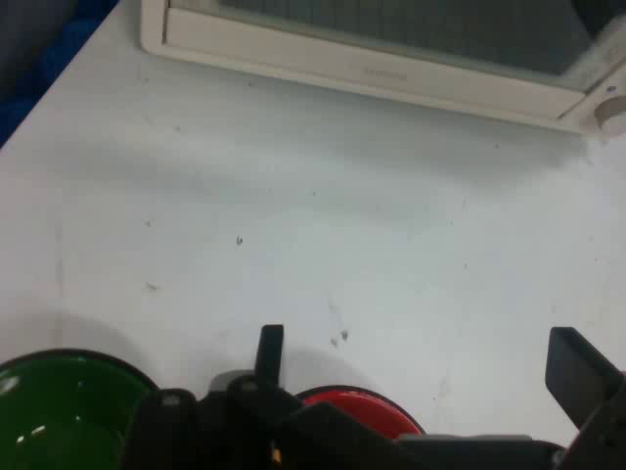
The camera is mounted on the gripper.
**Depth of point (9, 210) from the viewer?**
approx. 18.6 inches

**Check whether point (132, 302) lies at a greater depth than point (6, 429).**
yes

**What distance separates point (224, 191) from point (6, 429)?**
approx. 9.7 inches

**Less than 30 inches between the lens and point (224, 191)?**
yes

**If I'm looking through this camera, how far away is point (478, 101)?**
approx. 23.0 inches

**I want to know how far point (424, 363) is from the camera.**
approx. 20.4 inches

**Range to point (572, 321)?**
approx. 22.6 inches

